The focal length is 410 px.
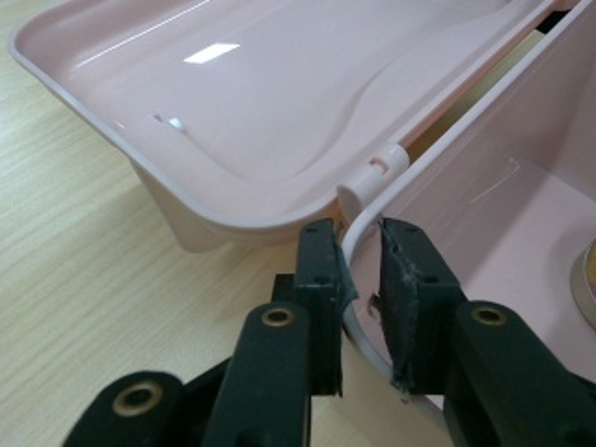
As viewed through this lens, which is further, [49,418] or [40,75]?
[49,418]

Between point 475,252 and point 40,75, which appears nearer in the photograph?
point 40,75

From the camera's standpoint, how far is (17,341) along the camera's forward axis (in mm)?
211

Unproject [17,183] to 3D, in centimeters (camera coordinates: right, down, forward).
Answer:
(-17.1, -2.5, 25.9)

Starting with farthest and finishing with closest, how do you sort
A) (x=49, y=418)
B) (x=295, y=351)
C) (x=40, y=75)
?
(x=49, y=418) → (x=40, y=75) → (x=295, y=351)

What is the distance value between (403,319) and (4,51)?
0.371 m

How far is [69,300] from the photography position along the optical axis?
222mm

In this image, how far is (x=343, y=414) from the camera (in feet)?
0.637

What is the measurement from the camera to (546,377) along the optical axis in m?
0.052

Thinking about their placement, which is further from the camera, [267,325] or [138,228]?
[138,228]

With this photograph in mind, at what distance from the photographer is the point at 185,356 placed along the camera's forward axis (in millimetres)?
208

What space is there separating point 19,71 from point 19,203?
120mm

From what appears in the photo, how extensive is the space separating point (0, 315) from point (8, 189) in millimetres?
82

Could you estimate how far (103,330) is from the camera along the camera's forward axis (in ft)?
0.703

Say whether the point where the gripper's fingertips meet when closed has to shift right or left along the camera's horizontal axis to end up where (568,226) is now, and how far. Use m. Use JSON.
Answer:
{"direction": "right", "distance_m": 0.153}

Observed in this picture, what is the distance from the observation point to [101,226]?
9.63 inches

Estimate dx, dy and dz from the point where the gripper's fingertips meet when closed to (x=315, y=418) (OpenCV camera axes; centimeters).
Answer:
(-0.9, 8.6, 8.1)

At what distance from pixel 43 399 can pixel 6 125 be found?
0.609ft

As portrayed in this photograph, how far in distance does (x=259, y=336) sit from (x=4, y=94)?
32.3 cm

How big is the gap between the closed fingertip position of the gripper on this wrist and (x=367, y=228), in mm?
20

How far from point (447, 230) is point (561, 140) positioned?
9.1 centimetres

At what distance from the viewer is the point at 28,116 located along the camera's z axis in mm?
286

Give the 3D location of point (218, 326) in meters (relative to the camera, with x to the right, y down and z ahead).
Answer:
(-0.041, 0.054, 0.216)

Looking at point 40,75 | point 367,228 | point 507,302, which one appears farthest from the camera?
point 507,302

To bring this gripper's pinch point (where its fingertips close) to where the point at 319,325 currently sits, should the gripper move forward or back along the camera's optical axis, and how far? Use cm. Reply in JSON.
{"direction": "back", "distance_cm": 3.6}

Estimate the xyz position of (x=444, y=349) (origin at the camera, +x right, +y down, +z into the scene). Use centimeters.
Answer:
(2.7, 2.3, 7.3)

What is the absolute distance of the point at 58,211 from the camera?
0.817 ft
